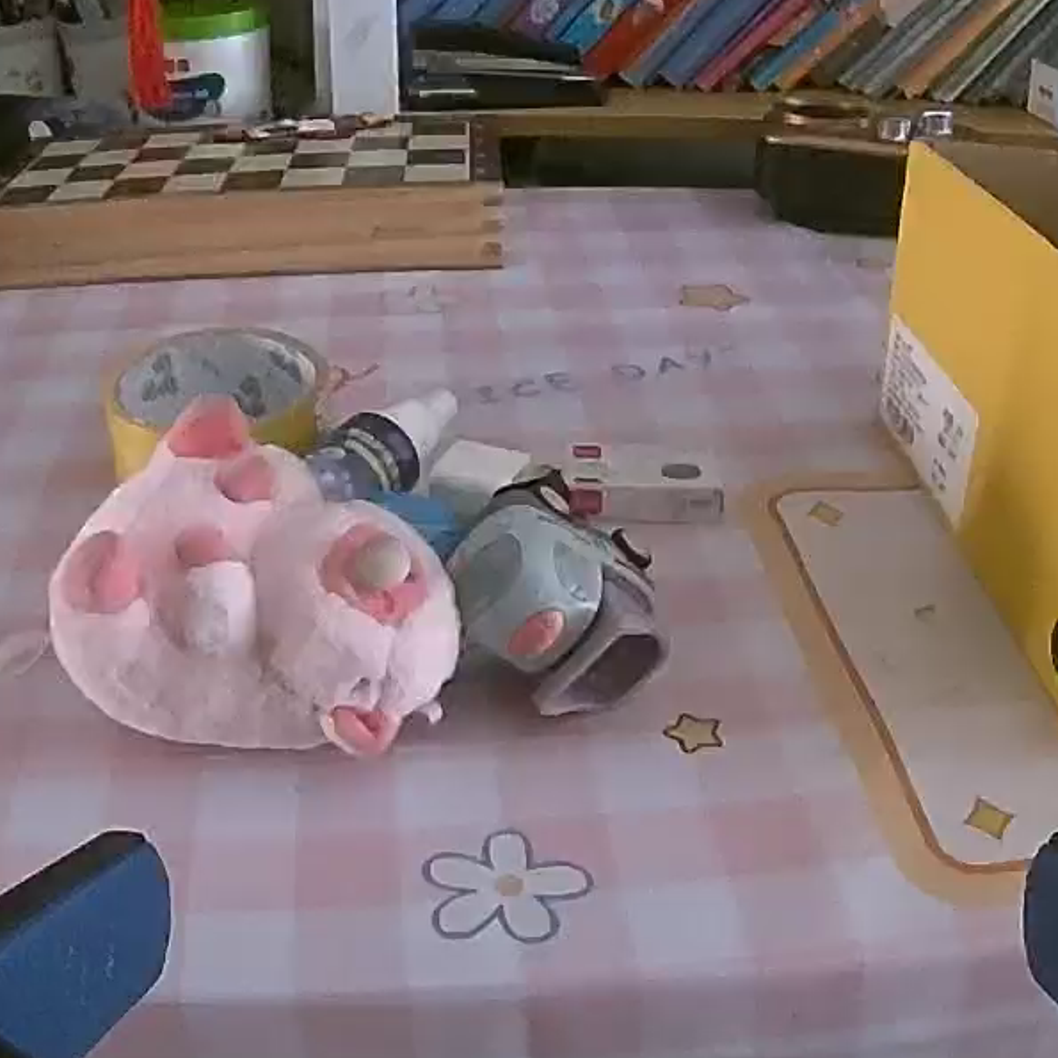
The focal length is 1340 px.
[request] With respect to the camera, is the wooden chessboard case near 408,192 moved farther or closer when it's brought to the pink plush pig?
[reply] closer
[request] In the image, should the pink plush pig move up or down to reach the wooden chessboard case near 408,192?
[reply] up
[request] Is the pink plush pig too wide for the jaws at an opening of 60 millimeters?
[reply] yes
